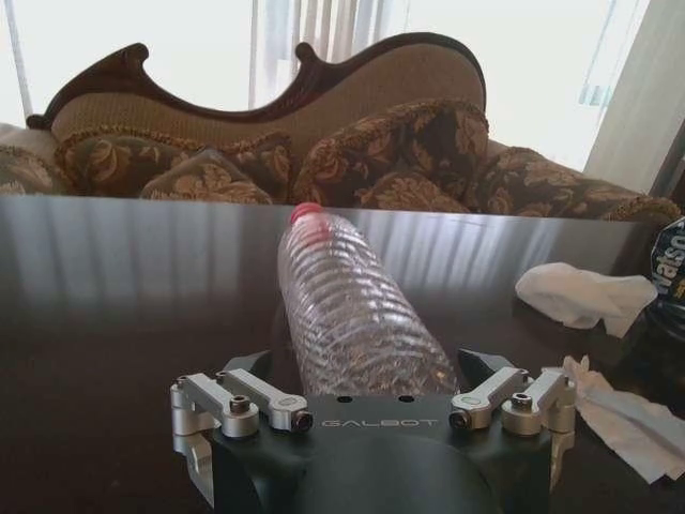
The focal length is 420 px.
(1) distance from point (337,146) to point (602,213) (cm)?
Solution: It's about 80.9 centimeters.
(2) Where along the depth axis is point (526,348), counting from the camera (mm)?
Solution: Point (526,348) sits about 286 millimeters away.
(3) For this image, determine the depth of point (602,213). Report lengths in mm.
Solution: About 1103 millimeters from the camera.
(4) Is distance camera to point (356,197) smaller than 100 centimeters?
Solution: no
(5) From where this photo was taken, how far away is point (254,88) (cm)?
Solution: It's 203.3 centimeters away.
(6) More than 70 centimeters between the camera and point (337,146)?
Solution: yes
